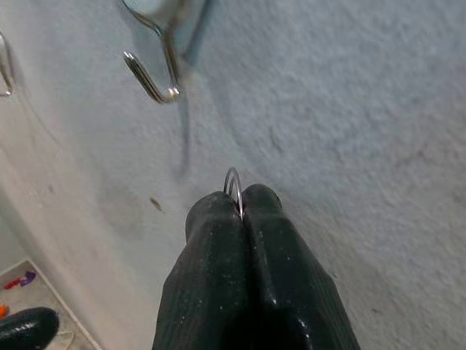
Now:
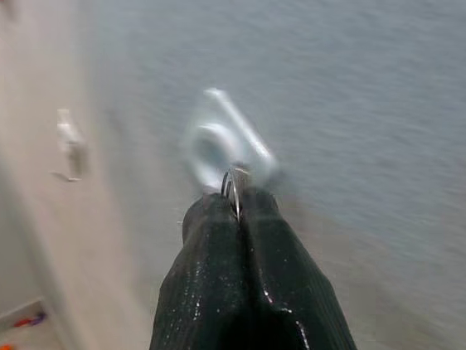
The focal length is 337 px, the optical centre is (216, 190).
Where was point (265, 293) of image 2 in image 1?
on the gripper
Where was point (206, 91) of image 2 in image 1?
out of view
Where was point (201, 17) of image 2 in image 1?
out of view
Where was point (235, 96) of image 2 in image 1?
out of view
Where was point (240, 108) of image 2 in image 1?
out of view
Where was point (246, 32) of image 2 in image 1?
out of view
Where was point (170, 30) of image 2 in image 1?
out of view
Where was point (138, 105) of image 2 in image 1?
out of view
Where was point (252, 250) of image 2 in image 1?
on the gripper
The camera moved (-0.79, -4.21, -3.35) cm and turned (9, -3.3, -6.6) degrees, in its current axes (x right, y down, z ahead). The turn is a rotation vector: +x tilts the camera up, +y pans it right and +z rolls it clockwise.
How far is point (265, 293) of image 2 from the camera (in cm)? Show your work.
Match in image 1: it moves with the camera, so can't triangulate
Depth by eye ≈ 6.0 cm
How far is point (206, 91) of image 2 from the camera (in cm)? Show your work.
Match in image 1: out of view, so can't triangulate
Depth by eye ≈ 12.4 cm
